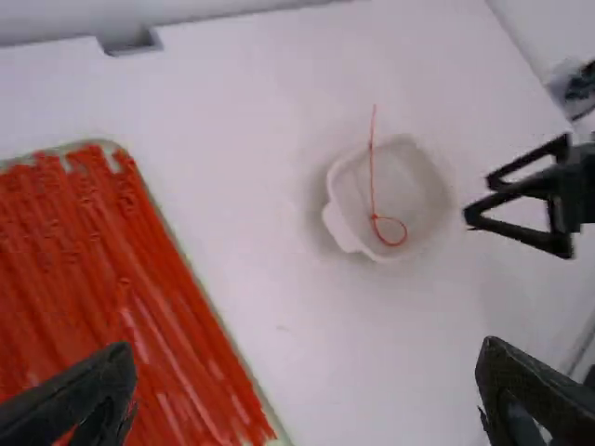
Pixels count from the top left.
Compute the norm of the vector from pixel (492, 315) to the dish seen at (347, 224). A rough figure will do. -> approx. 28 centimeters
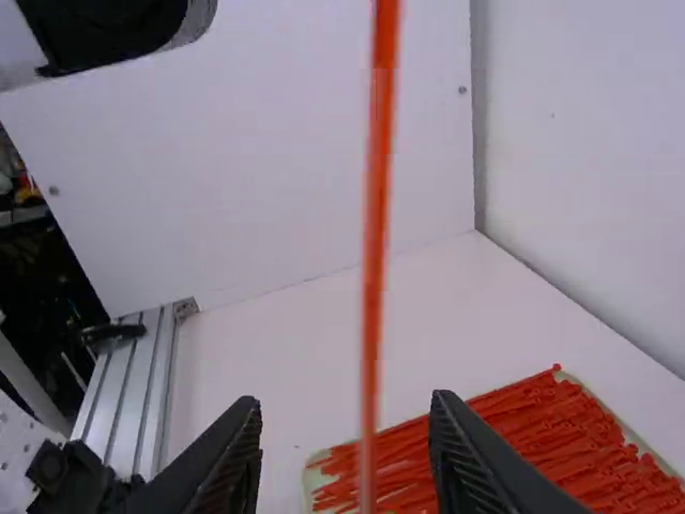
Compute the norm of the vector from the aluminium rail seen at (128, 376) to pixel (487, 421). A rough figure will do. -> approx. 53 centimeters
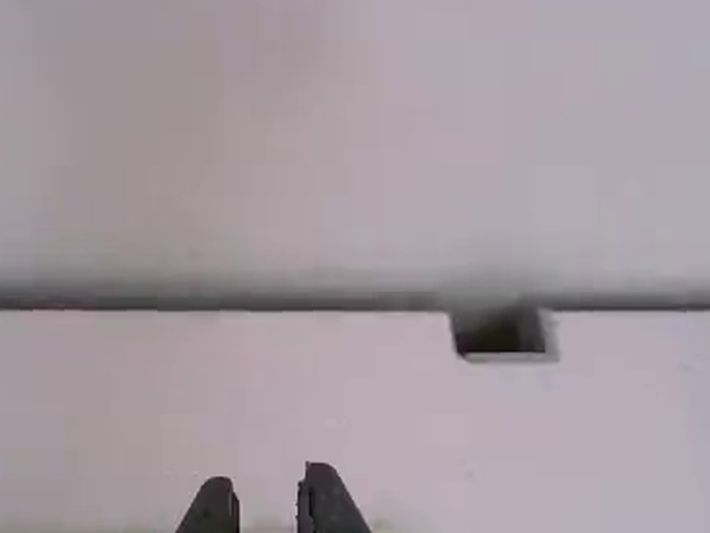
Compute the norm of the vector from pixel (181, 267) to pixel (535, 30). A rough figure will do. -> approx. 23 centimeters
